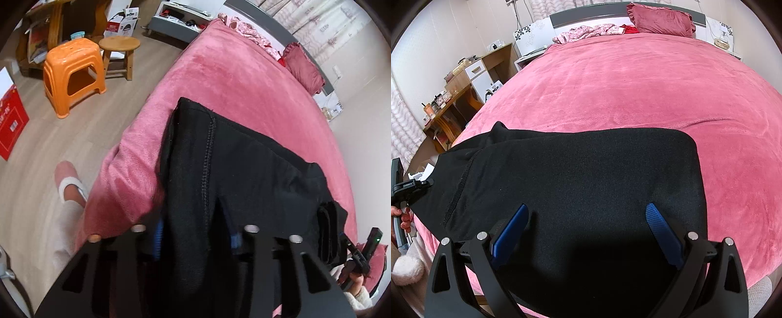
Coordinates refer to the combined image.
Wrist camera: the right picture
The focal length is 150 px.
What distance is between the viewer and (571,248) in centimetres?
9.5

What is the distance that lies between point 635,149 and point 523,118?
0.24 metres

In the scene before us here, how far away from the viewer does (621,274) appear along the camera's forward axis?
0.267ft

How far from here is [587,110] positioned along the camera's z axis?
0.783 feet

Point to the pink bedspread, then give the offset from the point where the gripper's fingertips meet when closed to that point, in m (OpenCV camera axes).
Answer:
(635, 81), offset (0.105, -0.211, 0.139)

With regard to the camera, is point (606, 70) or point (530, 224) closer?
point (530, 224)

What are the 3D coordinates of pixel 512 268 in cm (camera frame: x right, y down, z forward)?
(-5.9, 8.4, 8.9)

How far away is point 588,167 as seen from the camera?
12.7cm

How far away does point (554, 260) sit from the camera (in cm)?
9.3

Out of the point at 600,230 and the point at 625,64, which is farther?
the point at 625,64

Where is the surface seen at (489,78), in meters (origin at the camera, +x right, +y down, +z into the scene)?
(-1.041, -0.925, 1.196)

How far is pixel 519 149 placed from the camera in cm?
15.8

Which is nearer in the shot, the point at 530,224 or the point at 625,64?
the point at 530,224

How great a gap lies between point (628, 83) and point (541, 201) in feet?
0.89

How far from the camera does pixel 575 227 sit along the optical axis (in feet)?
0.34

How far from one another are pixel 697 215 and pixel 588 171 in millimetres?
97

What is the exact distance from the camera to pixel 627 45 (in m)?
0.49

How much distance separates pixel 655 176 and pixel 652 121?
0.11 meters
